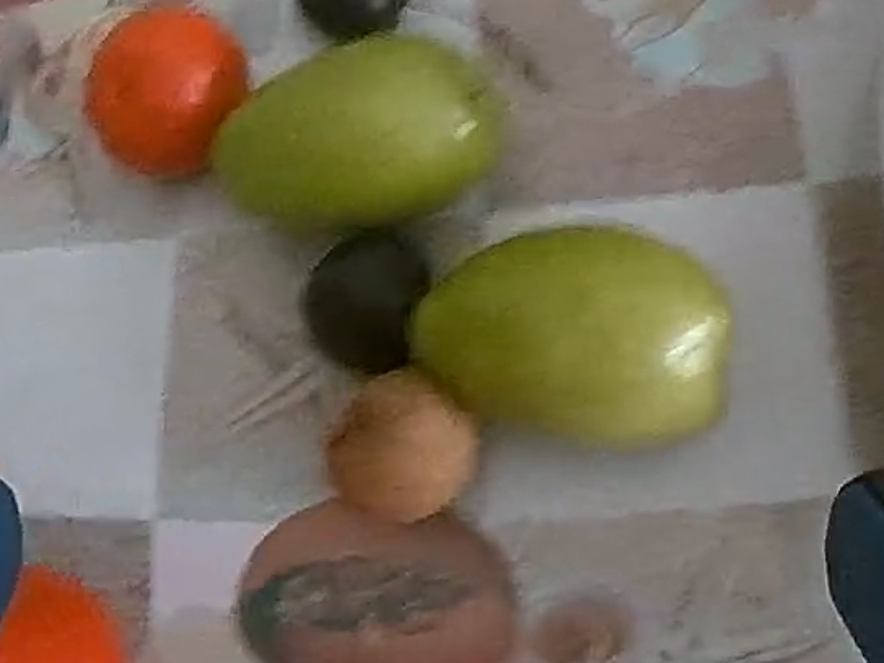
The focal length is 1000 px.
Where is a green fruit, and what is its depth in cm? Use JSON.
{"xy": [577, 333], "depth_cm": 15.3}
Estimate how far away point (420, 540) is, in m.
0.175
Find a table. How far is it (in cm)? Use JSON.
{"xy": [748, 121], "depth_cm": 19.7}
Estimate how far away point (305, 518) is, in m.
0.182
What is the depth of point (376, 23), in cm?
21.3
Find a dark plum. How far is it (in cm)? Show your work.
Pixel: (365, 300)
Edges: (343, 370), (382, 229)
Apparent size = √((382 − 343)² + (370 − 229)²) = 146 px
Actual size ≈ 2.7 cm
Distance from the camera = focal length × actual size ÷ apparent size = 1000 × 2.7 ÷ 146 = 18.5 cm
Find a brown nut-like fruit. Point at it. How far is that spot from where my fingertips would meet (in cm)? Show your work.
Where the fingertips would meet: at (424, 472), depth ≈ 12.9 cm
Brown nut-like fruit: at (406, 447), depth ≈ 16.2 cm
Forward = object depth − fingertip depth = 16.2 − 12.9 = 3.3 cm
Right of the fingertips ≈ -0.3 cm
Down from the fingertips ≈ 0.5 cm
Straight-line distance = √(forward² + right² + down²) = √(3.3² + (-0.3)² + 0.5²) = 3.4 cm
